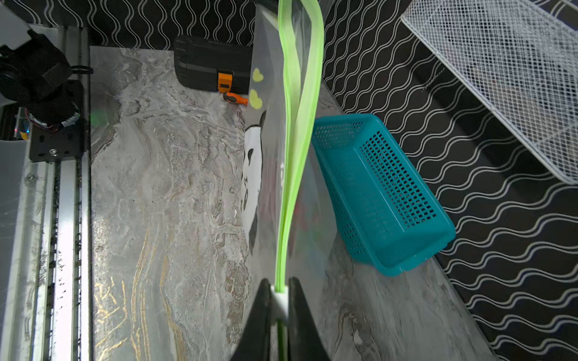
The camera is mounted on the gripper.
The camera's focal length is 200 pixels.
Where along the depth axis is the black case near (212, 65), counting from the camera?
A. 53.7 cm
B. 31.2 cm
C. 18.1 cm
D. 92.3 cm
A. 53.7 cm
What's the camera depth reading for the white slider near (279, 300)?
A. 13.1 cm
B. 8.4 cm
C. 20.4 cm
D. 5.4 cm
B. 8.4 cm
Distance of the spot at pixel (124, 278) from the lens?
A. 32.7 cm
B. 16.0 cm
A. 32.7 cm
